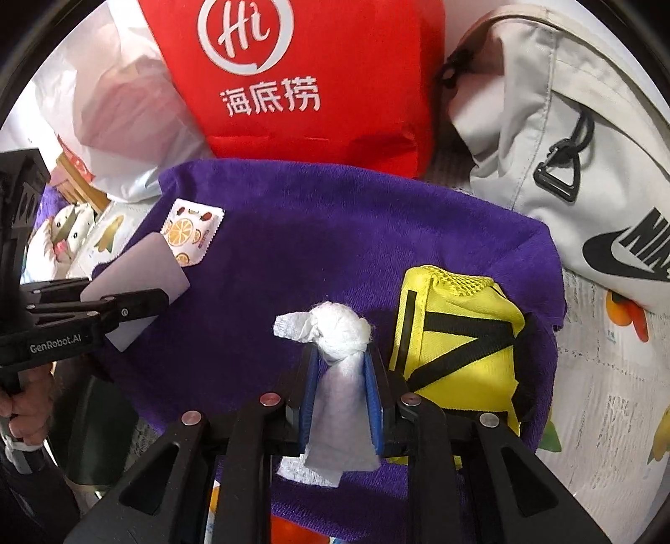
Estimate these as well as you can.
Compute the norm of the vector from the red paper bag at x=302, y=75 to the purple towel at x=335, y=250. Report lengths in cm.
12.7cm

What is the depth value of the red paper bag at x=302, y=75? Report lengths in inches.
5.0in

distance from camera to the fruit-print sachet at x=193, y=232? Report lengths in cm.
20.0cm

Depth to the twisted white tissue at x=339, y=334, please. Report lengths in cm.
11.8cm

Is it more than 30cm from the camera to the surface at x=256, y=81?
no

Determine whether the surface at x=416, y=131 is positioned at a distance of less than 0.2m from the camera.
yes

